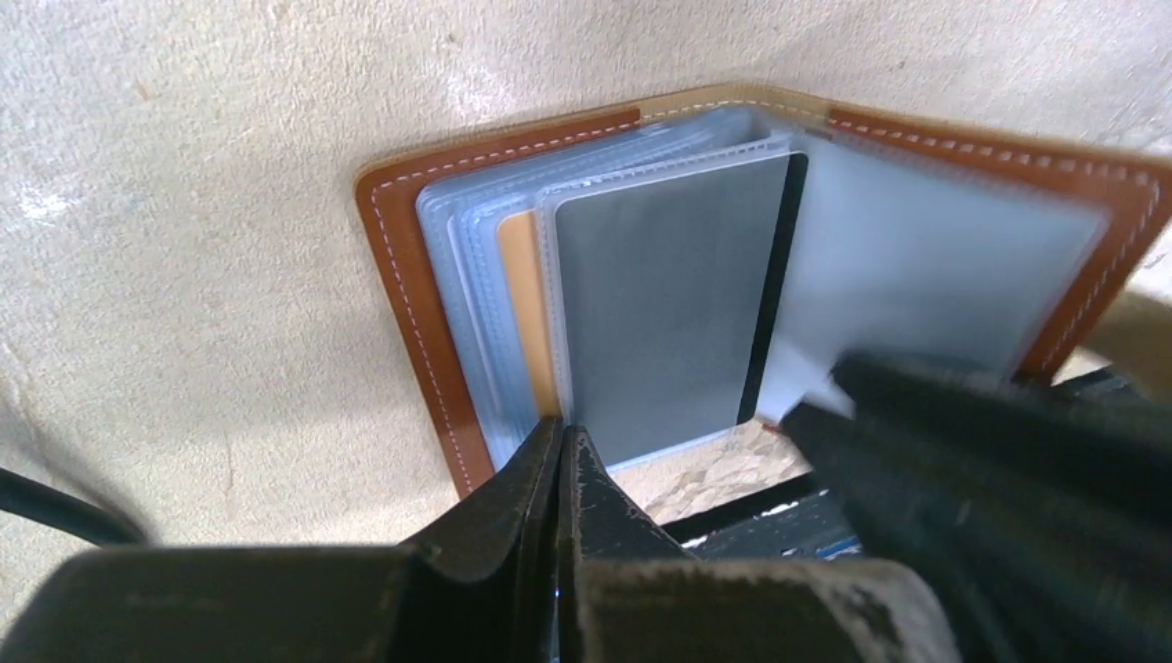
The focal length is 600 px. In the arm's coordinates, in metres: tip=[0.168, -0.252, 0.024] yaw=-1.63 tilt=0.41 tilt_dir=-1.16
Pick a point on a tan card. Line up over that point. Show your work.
Tan card: pixel (523, 318)
Going straight down, the gripper lands at: (540, 386)
Gap right in the picture ≈ -0.007 m
Gap up in the picture ≈ 0.036 m
Picture right, in the arm's axes = (cos(yaw), sin(yaw)) = (cos(-1.63), sin(-1.63)) = (-0.059, -0.998)
Picture up, in the arm's axes = (-sin(yaw), cos(yaw)) = (0.998, -0.059)
Move = gap right × picture right + gap up × picture up = -0.007 × (-0.059, -0.998) + 0.036 × (0.998, -0.059) = (0.036, 0.005) m
New position = tip + move = (0.168, -0.252) + (0.036, 0.005) = (0.204, -0.247) m
Length of the move = √(0.036² + 0.005²) = 0.036 m
Lined up already (within 0.02 m)? 0.036 ≥ 0.02, so no
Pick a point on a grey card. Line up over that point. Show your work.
Grey card: pixel (664, 304)
Going straight down, the gripper lands at: (540, 386)
Gap right in the picture ≈ 0.025 m
Gap up in the picture ≈ 0.034 m
Picture right, in the arm's axes = (cos(yaw), sin(yaw)) = (cos(-1.63), sin(-1.63)) = (-0.059, -0.998)
Picture up, in the arm's axes = (-sin(yaw), cos(yaw)) = (0.998, -0.059)
Move = gap right × picture right + gap up × picture up = 0.025 × (-0.059, -0.998) + 0.034 × (0.998, -0.059) = (0.032, -0.027) m
New position = tip + move = (0.168, -0.252) + (0.032, -0.027) = (0.200, -0.279) m
Length of the move = √(0.032² + (-0.027)²) = 0.042 m
Lined up already (within 0.02 m)? 0.042 ≥ 0.02, so no
